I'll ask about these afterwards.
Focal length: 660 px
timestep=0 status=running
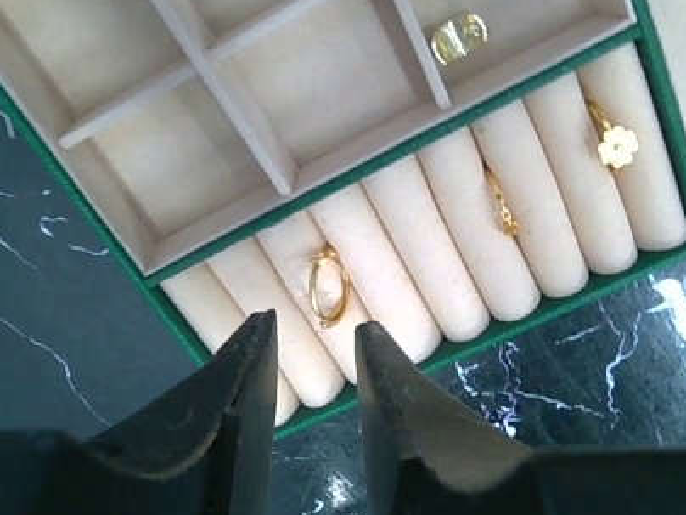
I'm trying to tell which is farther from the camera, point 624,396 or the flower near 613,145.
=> Point 624,396
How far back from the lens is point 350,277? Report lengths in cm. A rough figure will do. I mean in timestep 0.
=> Roughly 19 centimetres
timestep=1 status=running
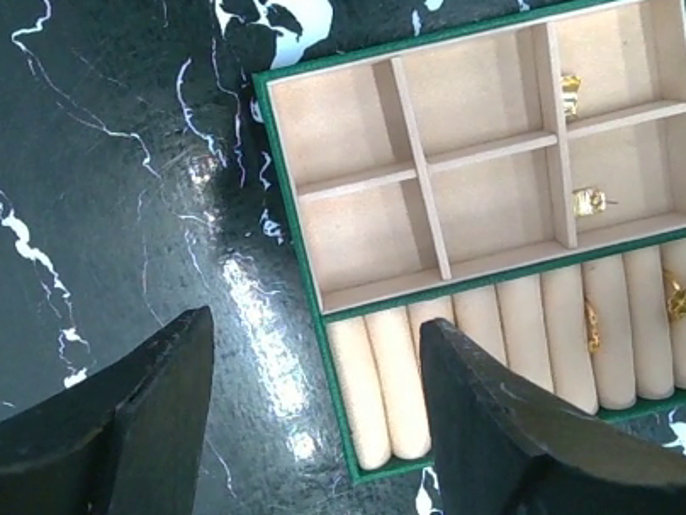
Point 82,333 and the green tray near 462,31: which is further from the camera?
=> Point 82,333
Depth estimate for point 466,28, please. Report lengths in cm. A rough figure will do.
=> Roughly 22 centimetres
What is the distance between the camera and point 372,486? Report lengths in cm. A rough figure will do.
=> Roughly 28 centimetres
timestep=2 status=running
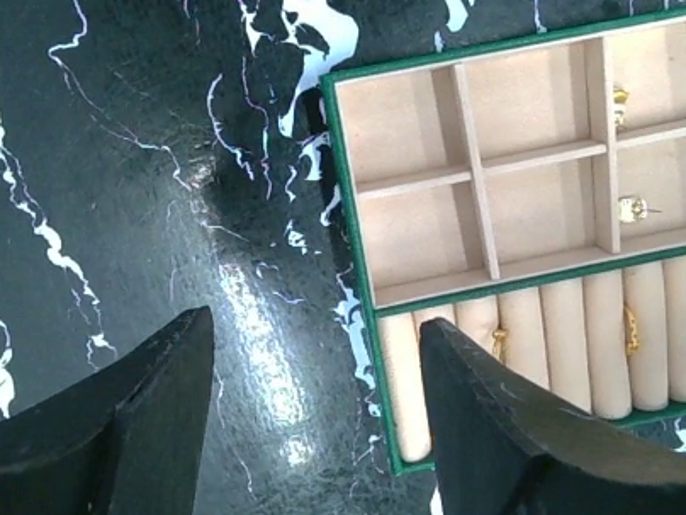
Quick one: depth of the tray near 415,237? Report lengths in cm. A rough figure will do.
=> Roughly 26 centimetres
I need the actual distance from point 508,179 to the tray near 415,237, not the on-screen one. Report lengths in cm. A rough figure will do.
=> Roughly 4 centimetres
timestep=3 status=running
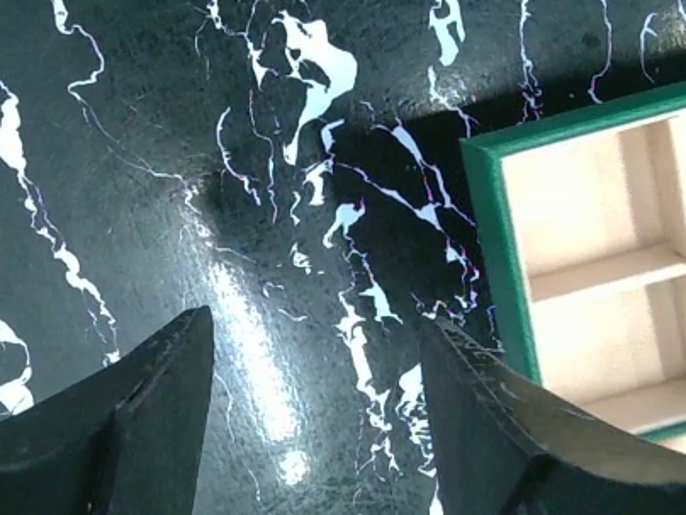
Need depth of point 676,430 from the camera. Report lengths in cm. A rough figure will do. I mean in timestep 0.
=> Roughly 25 centimetres
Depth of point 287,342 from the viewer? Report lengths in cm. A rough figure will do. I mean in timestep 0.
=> Roughly 20 centimetres
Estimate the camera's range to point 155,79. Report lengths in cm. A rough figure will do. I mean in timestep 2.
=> Roughly 24 centimetres
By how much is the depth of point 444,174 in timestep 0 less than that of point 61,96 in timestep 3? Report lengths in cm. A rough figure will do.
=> 8 centimetres
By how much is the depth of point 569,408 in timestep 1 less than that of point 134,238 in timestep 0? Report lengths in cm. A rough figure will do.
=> 9 centimetres
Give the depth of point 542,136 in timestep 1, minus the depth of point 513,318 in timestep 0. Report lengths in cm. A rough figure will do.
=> 4 centimetres
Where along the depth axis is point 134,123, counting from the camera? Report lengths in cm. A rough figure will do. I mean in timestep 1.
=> Roughly 24 centimetres
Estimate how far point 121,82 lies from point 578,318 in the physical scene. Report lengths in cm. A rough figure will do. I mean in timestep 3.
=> Roughly 21 centimetres
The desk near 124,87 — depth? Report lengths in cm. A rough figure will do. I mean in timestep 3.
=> Roughly 26 centimetres
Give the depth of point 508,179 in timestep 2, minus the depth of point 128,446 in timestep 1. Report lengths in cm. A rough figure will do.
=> 18 centimetres
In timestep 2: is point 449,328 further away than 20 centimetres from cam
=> No
